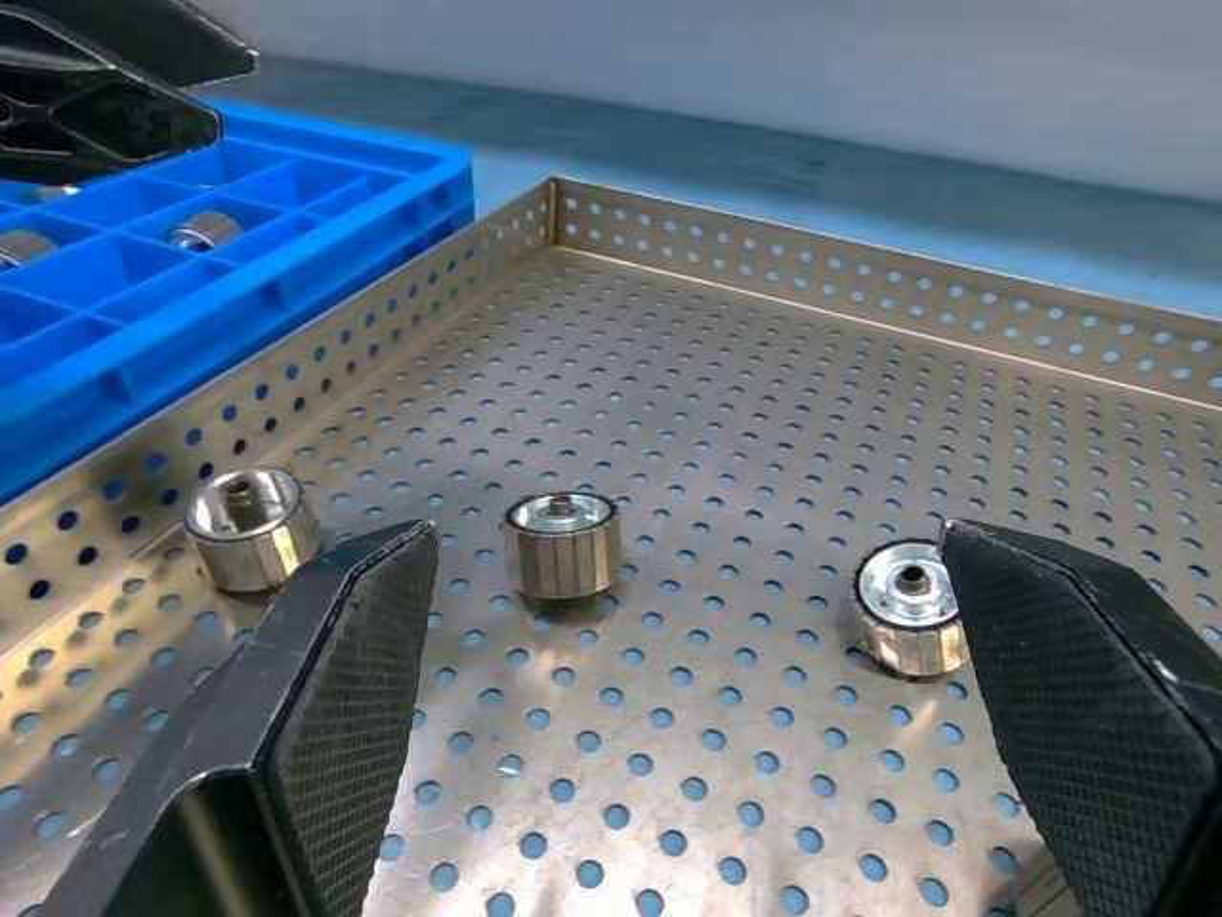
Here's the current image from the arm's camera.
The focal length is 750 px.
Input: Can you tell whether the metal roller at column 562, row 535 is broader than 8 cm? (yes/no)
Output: No.
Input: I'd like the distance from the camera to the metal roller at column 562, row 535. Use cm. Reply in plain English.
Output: About 22.1 cm.
